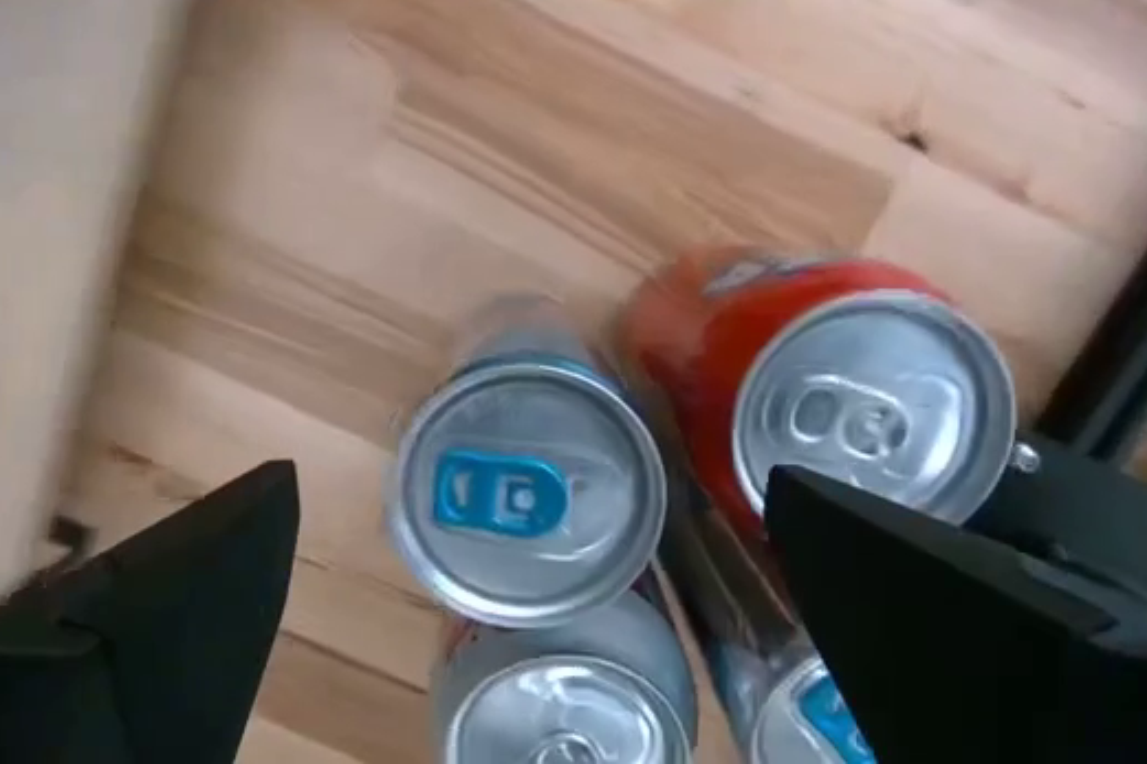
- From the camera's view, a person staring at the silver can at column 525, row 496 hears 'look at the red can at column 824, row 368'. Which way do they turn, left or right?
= right
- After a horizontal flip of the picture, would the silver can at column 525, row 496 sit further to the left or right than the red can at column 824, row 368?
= right
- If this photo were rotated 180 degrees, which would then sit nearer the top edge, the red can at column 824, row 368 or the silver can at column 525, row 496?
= the silver can
